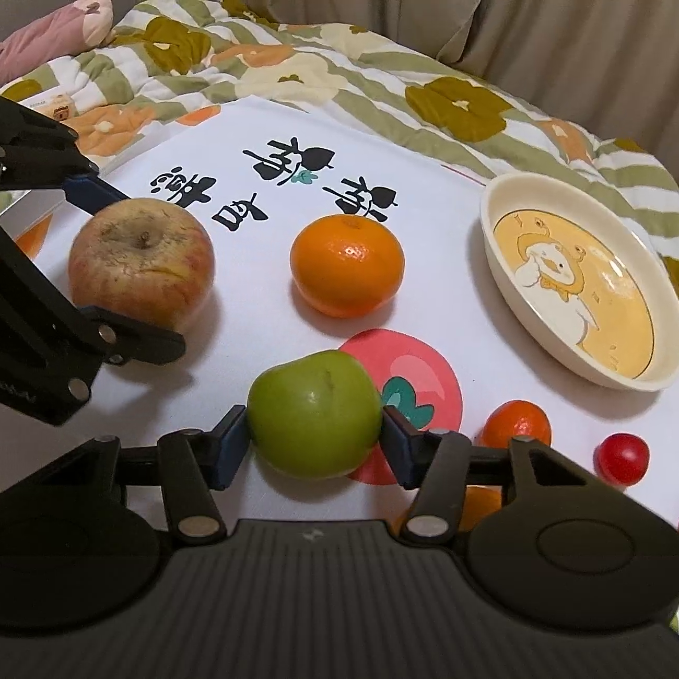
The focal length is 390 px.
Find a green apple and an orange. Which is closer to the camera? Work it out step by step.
Green apple: pixel (312, 409), depth ≈ 11.9 cm
Orange: pixel (347, 260), depth ≈ 18.2 cm
Compare the depths: 11.9 < 18.2
Closer: green apple
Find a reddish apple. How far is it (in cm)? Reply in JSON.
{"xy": [141, 260], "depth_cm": 14.5}
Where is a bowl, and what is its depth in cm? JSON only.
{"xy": [576, 277], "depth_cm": 24.4}
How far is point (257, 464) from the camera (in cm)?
16.1
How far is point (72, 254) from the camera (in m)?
0.144
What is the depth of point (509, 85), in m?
0.965
